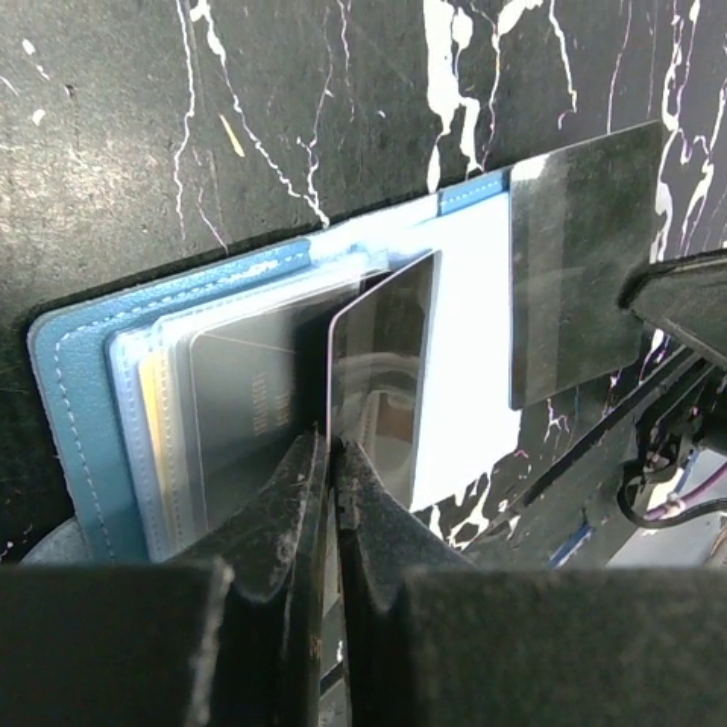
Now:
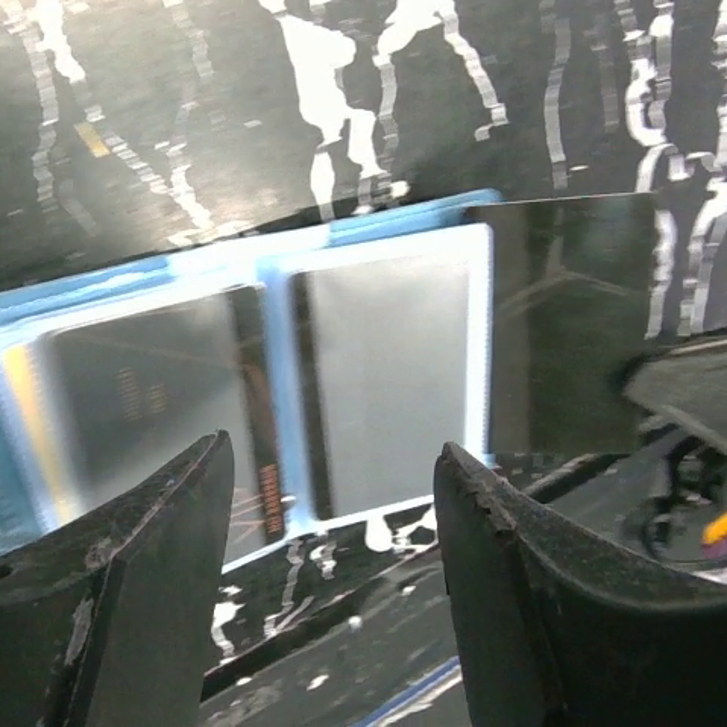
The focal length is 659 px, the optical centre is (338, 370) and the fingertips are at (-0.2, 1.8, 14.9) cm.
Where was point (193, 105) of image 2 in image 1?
[333, 93]
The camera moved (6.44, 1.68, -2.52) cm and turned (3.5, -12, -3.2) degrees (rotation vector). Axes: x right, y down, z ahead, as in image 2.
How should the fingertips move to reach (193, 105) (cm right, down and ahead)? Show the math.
Match in image 1: (333, 93)
Lens distortion: small
Corrected for the turn = (333, 93) rotated by (-3.5, 12, 3.2) degrees = (486, 138)
Disparity in x = 486 - 193 = 293 px
Pixels from centre = 486 - 338 = 148 px
Depth = (focal length * move right - pixels from centre * move ahead) / disparity = (659 * 6.44 - 148 * (-2.52)) / 293 = (4243.96 - (-372.96)) / 293 = 4616.92 / 293 = 15.8 cm
Right of the camera = (x - centre x) * depth / focal length = (193 - 338) * 15.8 / 659 = -3.5 cm
Down from the camera = (y - centre y) * depth / focal length = (105 - 370) * 15.8 / 659 = -6.4 cm
Offset = (right, down, depth) - fingertips = (-3.5, -6.4, 15.8) - (-0.2, 1.8, 14.9) = (-3.3, -8.2, 0.9) cm
Between the fingers? no
